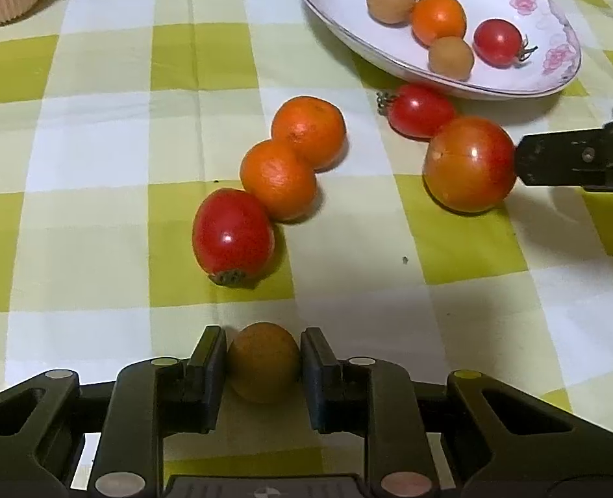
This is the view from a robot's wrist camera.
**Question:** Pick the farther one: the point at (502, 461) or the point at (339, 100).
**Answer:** the point at (339, 100)

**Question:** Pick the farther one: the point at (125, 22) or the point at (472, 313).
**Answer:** the point at (125, 22)

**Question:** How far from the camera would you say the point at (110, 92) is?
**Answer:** 22 centimetres

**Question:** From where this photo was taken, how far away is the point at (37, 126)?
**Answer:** 20 centimetres

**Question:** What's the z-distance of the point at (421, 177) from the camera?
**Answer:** 23 centimetres

